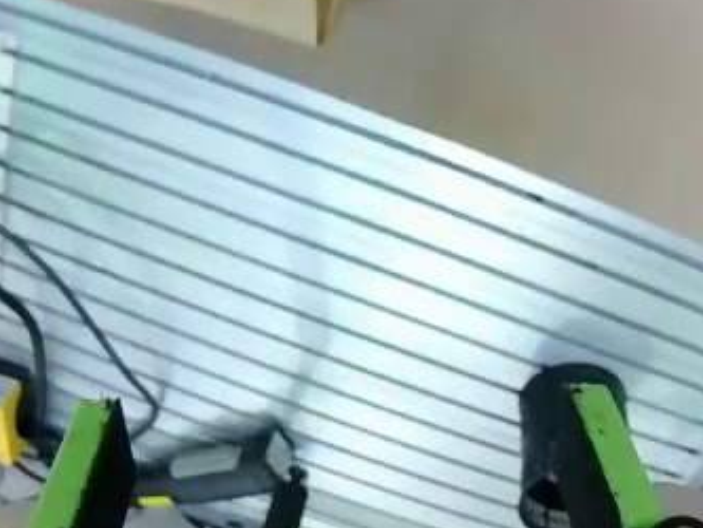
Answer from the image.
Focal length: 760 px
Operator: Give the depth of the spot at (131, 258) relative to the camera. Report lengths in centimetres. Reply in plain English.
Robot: In camera coordinates, the spot at (131, 258) has a depth of 54.9 cm.
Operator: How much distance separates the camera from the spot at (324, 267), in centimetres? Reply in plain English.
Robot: The z-distance from the camera to the spot at (324, 267) is 52.6 cm.
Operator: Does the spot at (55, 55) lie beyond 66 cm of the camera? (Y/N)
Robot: N
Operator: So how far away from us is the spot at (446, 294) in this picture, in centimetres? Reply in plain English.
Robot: Along the camera's viewing axis, the spot at (446, 294) is 52.4 cm out.
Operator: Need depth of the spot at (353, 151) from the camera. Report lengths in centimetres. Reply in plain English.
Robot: Measured from the camera, the spot at (353, 151) is 47.6 cm away.
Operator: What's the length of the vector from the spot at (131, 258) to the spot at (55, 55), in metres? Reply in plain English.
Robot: The direct distance between the spot at (131, 258) and the spot at (55, 55) works out to 0.159 m.
